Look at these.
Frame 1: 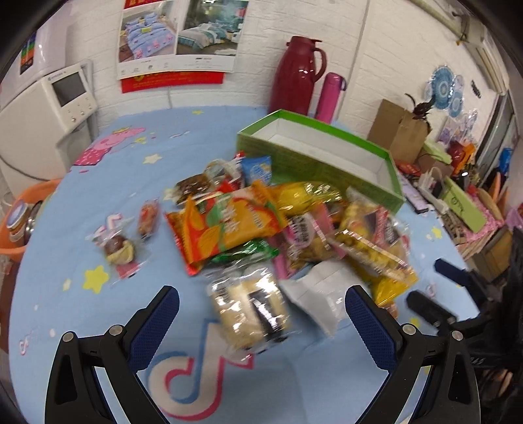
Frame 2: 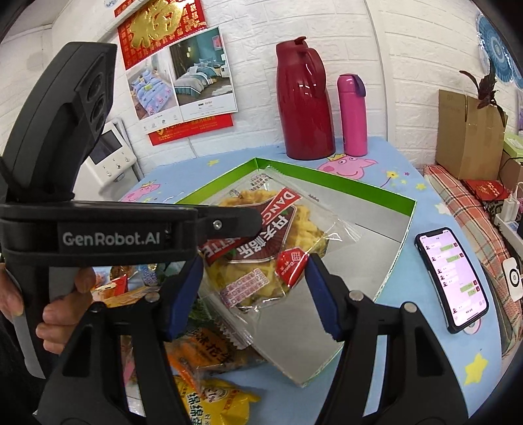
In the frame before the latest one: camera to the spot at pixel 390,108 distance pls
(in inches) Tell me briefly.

Looks like 24.7 in.

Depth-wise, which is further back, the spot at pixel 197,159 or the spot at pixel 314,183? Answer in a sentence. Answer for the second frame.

The spot at pixel 197,159 is the farther one.

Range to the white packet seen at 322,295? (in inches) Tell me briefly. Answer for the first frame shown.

Close to 6.6 in.

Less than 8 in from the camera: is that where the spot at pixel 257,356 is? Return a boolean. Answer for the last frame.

True

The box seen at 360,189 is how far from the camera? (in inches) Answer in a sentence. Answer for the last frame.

The box seen at 360,189 sits about 8.8 in away.

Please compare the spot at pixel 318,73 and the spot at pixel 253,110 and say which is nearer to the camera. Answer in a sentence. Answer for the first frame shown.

I'd say the spot at pixel 318,73.

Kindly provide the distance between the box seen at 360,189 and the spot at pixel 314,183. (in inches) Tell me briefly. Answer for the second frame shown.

About 2.9 in.

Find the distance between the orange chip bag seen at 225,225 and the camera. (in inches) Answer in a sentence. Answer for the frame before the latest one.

I'd say 7.5 in.

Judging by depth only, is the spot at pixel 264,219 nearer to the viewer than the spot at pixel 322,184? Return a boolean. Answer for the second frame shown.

True

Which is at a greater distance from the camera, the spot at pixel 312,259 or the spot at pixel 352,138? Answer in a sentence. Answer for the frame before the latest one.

The spot at pixel 352,138 is further.

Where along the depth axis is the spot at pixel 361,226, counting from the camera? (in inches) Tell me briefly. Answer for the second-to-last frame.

About 7.1 in.

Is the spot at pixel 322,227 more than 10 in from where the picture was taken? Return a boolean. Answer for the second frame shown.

False

